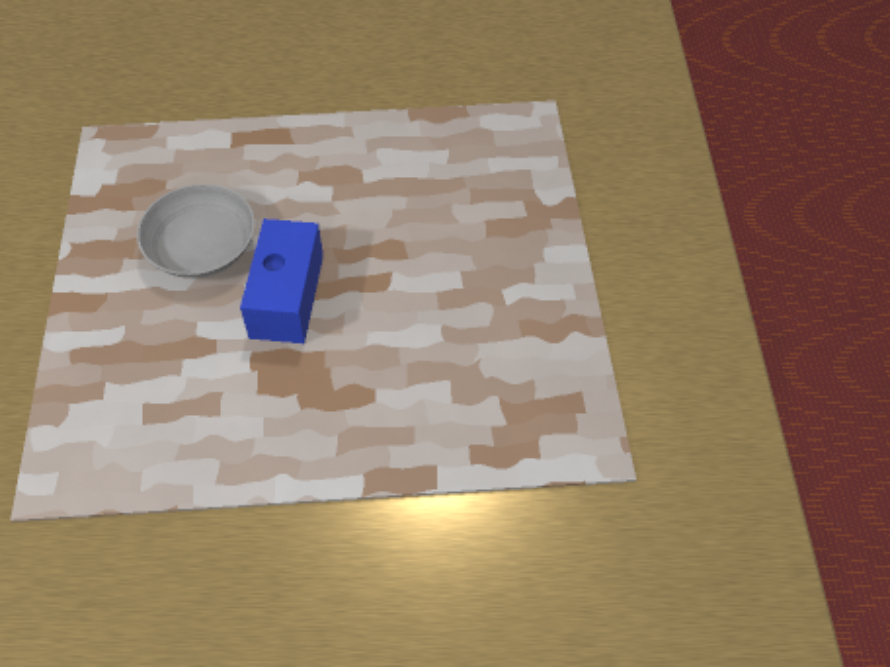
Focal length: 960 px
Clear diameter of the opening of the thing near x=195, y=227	7.5 cm
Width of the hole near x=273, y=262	1.4 cm
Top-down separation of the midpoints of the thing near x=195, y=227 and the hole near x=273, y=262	7.2 cm
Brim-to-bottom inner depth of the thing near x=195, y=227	1.5 cm
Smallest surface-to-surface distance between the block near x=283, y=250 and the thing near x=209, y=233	0.9 cm
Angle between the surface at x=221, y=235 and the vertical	90°
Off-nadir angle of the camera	33°
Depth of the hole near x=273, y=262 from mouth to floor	0.5 cm
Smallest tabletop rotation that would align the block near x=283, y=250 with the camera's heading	4°
